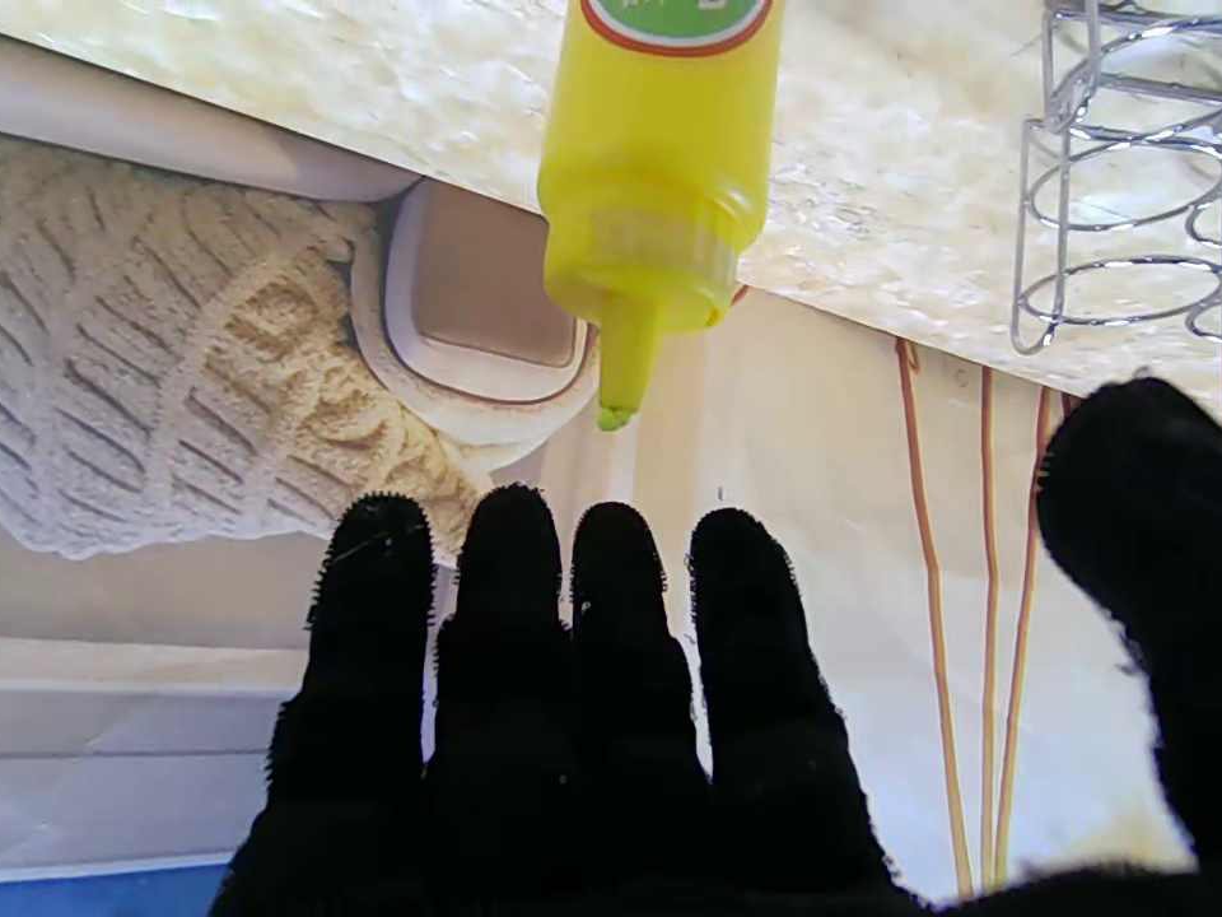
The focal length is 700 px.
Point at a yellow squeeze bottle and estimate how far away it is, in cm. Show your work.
Pixel: (653, 167)
Edges: (539, 201), (764, 222)
Apparent size = sqrt((764 - 539)^2 + (222 - 201)^2) = 226 px
Physical size ≈ 4.4 cm
Depth = focal length * physical size / apparent size = 700 * 4.4 / 226 = 13.6 cm
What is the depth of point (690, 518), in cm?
39.6
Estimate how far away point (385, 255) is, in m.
0.345
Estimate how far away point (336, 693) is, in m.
0.085
